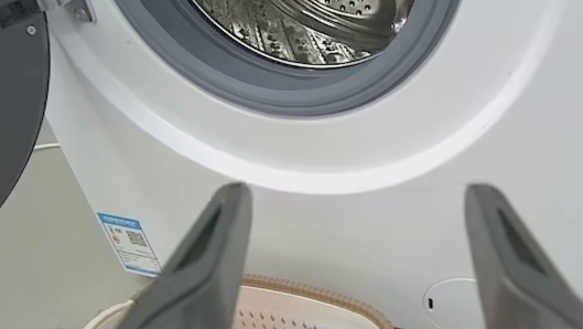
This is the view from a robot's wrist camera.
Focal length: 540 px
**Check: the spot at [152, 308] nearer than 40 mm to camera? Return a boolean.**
false

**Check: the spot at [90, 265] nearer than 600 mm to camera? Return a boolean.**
false

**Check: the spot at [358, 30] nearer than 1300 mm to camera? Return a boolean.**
true

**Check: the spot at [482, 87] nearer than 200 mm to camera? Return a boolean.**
false

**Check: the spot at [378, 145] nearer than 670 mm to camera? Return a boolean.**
true

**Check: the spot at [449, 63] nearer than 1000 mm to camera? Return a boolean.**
true

